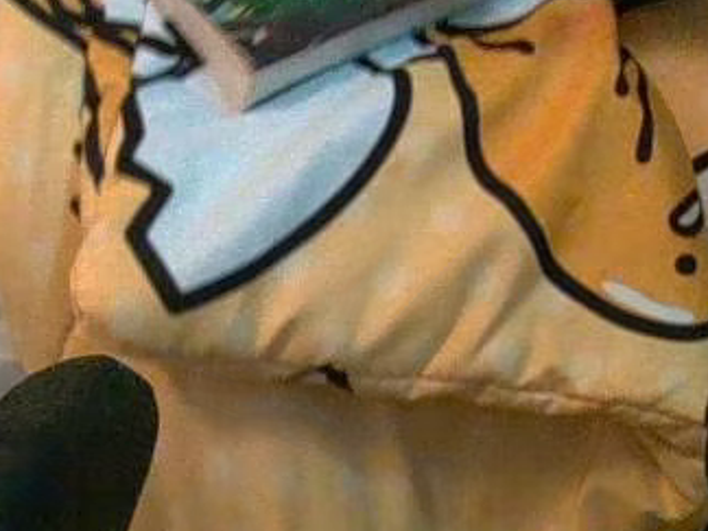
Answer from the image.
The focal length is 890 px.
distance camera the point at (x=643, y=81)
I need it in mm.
The depth of the point at (x=643, y=81) is 311 mm.
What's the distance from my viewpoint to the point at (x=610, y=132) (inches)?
The point at (x=610, y=132) is at a depth of 11.6 in.
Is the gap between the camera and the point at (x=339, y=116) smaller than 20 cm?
no
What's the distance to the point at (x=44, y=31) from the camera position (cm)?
The point at (x=44, y=31) is at a depth of 29.5 cm.
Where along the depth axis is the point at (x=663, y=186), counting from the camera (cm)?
The range from the camera to the point at (x=663, y=186) is 29.8 cm.
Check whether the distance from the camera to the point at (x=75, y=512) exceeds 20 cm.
no
